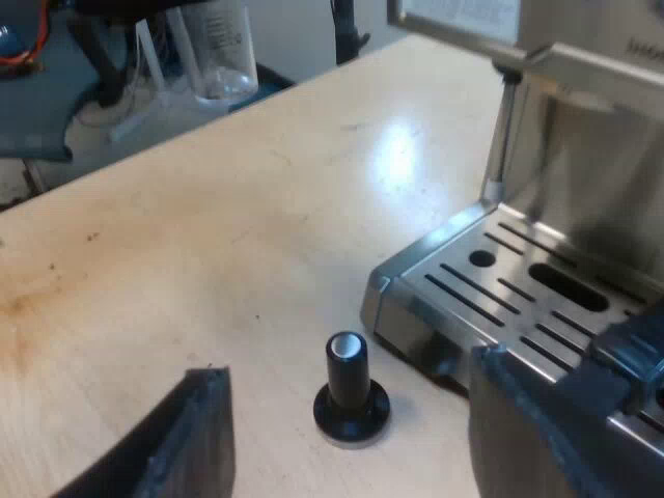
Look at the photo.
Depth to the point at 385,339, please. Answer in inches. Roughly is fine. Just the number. 18
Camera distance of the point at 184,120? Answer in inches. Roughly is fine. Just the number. 86
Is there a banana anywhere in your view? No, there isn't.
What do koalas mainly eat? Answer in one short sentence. Koalas mainly eat eucalyptus leaves.
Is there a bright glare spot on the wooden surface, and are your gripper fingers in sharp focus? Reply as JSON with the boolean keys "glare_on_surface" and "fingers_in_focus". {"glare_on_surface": true, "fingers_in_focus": false}
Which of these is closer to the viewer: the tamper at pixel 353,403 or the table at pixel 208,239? tamper
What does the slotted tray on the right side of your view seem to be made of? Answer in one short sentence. It seems to be made of shiny metal, probably stainless steel.
